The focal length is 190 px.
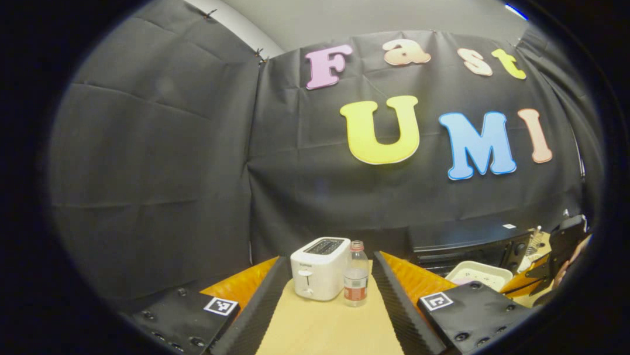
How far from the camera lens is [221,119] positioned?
2.658 ft

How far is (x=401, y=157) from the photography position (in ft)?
2.263

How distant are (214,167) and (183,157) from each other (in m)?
0.165

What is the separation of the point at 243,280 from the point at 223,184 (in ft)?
2.584

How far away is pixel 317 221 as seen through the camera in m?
0.822

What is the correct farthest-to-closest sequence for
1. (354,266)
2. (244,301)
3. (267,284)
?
(354,266) > (267,284) > (244,301)

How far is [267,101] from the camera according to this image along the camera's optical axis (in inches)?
40.10

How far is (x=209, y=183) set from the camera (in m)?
0.726

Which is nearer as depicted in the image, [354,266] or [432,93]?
[354,266]

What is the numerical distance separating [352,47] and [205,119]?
3.249 ft

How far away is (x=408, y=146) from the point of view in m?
0.684

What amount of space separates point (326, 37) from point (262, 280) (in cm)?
310.8

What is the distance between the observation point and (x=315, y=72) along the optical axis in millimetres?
970

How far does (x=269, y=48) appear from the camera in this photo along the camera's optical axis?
79.24 inches

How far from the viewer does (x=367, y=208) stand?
0.740 m

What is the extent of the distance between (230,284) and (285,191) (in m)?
0.798

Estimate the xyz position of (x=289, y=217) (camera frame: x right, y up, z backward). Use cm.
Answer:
(-12.2, -22.0, -87.9)

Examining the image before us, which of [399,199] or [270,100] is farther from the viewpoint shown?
[270,100]

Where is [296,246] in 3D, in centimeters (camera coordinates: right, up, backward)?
(-9.7, -39.3, -88.3)

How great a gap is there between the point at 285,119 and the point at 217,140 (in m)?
0.379

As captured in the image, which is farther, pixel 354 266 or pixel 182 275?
pixel 182 275

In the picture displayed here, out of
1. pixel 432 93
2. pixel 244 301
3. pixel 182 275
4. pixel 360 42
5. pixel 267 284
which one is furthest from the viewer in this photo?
pixel 360 42

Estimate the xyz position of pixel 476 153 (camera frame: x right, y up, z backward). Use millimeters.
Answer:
(670, 108, -557)
